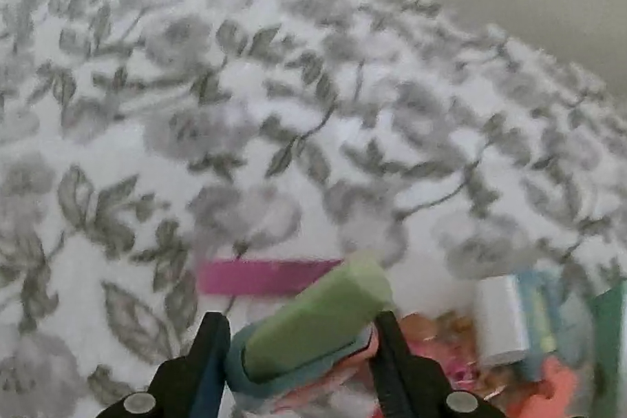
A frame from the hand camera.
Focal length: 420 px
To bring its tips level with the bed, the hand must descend 91mm.
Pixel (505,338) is 38mm above the bed.
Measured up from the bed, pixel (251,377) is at 116mm.
